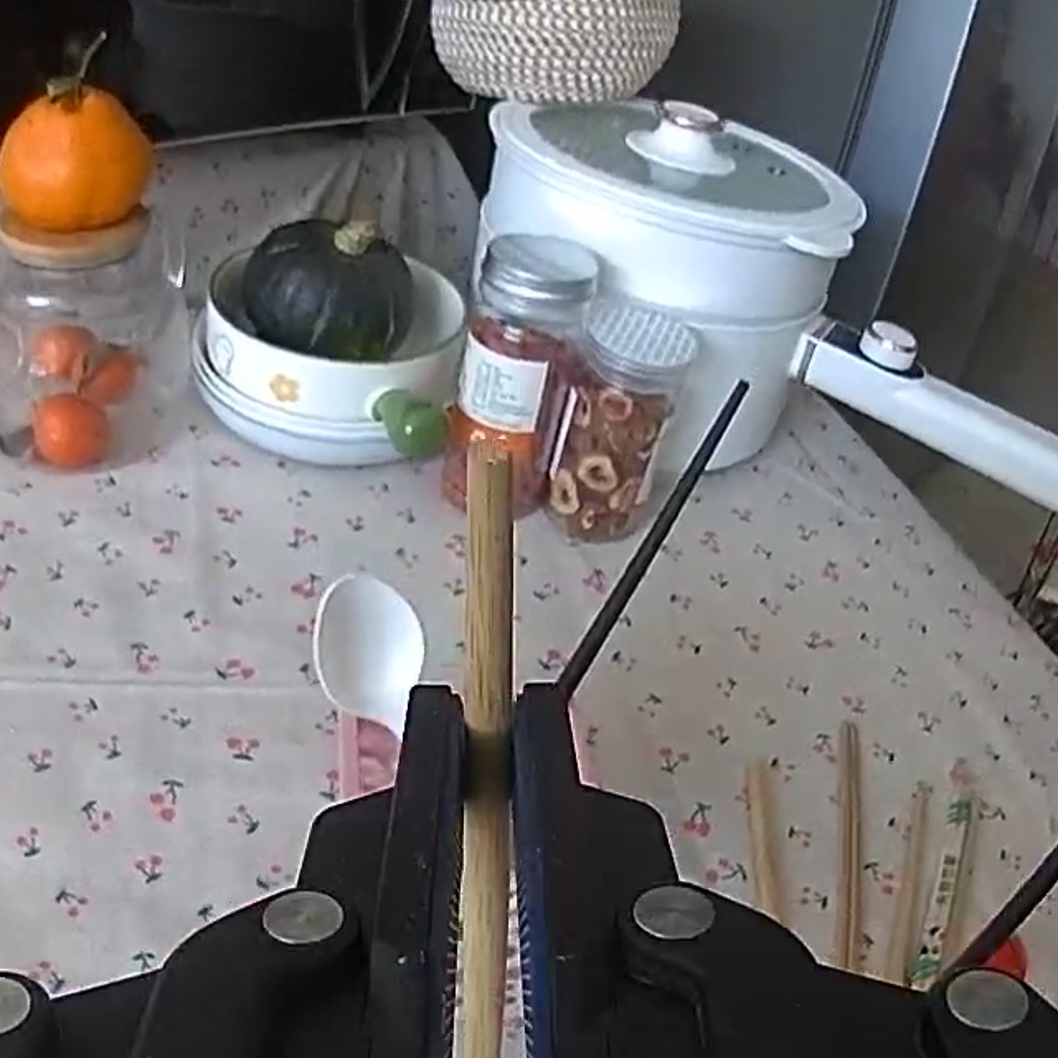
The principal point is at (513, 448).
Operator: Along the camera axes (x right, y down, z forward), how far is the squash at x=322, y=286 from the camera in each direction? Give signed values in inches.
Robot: (-3.6, -3.7, 21.5)
